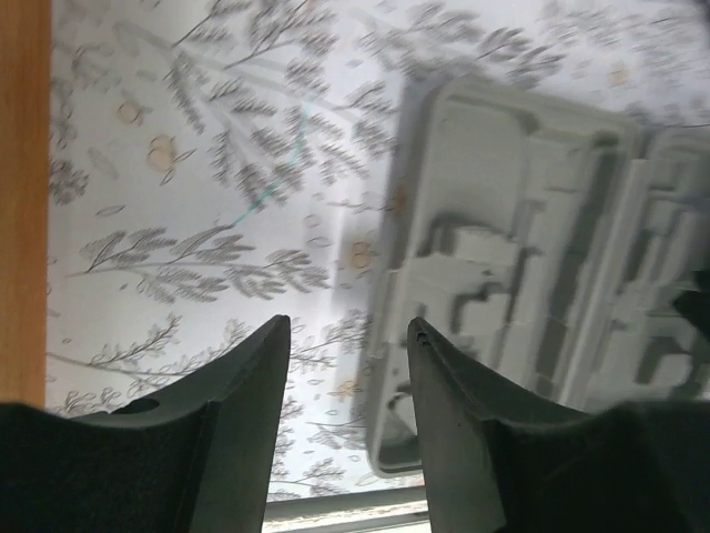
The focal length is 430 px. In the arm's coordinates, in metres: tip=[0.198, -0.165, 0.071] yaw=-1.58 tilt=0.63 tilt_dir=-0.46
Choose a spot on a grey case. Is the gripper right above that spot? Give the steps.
Grey case: pixel (550, 239)
Spot straight below the gripper: (306, 269)
Gap right in the picture: about 0.140 m
Gap up in the picture: about 0.007 m
Picture right, in the arm's axes = (cos(yaw), sin(yaw)) = (cos(-1.58), sin(-1.58)) = (-0.009, -1.000)
Picture up, in the arm's axes = (-sin(yaw), cos(yaw)) = (1.000, -0.009)
Move = gap right * picture right + gap up * picture up = 0.140 * (-0.009, -1.000) + 0.007 * (1.000, -0.009) = (0.006, -0.140) m
Target = tip + move = (0.198, -0.165) + (0.006, -0.140) = (0.204, -0.305) m
Length of the move = sqrt(0.006^2 + (-0.140)^2) = 0.140 m
Lined up (within 0.02 m)? 0.140 >= 0.02, so no
